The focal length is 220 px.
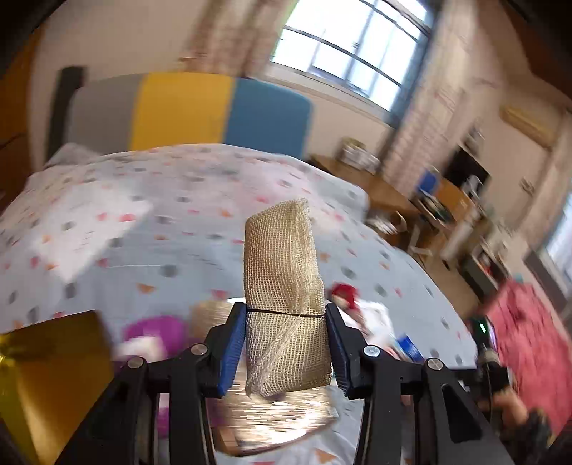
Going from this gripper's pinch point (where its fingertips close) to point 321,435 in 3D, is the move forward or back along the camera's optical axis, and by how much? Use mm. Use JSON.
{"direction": "forward", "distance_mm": 97}

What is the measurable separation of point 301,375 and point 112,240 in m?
0.458

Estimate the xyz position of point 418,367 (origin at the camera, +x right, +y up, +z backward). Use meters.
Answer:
(0.051, -0.045, -0.063)

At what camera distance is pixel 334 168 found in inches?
45.15

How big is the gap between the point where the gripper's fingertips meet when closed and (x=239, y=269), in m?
0.310

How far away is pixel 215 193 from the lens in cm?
60.2

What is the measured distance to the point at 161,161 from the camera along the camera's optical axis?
66.1 centimetres

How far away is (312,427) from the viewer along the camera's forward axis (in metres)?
0.165

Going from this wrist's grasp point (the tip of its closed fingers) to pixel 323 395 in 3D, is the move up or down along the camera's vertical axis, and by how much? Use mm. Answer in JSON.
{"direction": "down", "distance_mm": 121}

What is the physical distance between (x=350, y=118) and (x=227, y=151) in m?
0.882

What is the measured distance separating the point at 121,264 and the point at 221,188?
0.373 metres

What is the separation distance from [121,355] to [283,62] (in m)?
1.372

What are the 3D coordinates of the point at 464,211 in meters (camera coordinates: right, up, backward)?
(1.672, 0.355, -1.499)

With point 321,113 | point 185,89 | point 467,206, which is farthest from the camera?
point 467,206

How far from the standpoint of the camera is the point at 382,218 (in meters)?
1.072

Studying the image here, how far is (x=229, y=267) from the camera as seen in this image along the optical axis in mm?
421

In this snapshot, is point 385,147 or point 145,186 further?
point 385,147

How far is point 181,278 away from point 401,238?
77.64 inches

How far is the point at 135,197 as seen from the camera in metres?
0.454

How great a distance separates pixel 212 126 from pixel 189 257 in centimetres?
60.1

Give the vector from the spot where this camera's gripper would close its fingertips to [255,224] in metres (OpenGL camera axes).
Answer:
(-0.017, 0.050, -0.002)

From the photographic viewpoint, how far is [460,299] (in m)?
1.614

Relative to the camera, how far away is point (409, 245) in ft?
5.416

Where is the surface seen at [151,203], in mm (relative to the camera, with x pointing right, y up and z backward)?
(-336, 118, -478)

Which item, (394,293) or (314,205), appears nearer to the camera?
(394,293)

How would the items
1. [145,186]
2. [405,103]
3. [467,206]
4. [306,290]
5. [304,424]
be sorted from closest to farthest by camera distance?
1. [306,290]
2. [304,424]
3. [145,186]
4. [405,103]
5. [467,206]

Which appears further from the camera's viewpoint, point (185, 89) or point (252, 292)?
point (185, 89)
